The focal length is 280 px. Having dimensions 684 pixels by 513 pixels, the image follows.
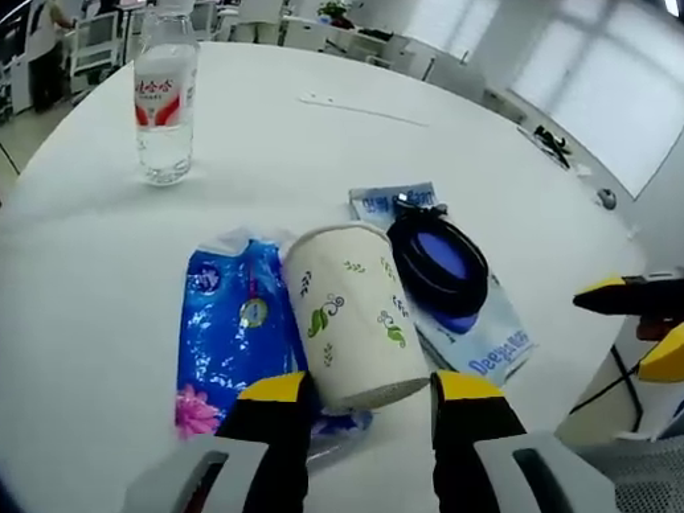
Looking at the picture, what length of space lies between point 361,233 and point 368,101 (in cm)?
52.4

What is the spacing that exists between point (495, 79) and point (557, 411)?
3.163 metres

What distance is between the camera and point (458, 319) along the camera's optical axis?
21.0 cm

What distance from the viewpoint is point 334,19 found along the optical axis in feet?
8.259

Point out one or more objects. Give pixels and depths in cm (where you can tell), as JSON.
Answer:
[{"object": "white paper cup", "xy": [352, 314], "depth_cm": 11.3}, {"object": "pale wipes packet", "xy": [483, 340], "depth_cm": 20.5}, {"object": "clear water bottle", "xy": [167, 95]}, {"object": "blue tissue pack", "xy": [232, 333], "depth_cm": 15.2}, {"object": "round white table", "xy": [334, 148], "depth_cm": 34.8}]

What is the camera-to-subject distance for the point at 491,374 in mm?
166

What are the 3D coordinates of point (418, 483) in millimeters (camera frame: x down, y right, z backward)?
(144, 44, -128)

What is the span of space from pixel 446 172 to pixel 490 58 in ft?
9.949

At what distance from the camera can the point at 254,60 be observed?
0.570 m

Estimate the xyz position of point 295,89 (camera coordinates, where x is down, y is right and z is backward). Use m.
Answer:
(-0.325, -0.098, -0.473)

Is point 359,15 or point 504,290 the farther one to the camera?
point 359,15

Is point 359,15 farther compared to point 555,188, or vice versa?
point 359,15

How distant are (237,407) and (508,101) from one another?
9.394 feet

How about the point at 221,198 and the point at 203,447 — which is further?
the point at 221,198

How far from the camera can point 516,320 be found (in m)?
0.228

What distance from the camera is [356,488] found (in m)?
0.121

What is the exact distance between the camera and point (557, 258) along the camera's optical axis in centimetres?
35.9

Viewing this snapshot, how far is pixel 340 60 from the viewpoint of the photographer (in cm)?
80.6
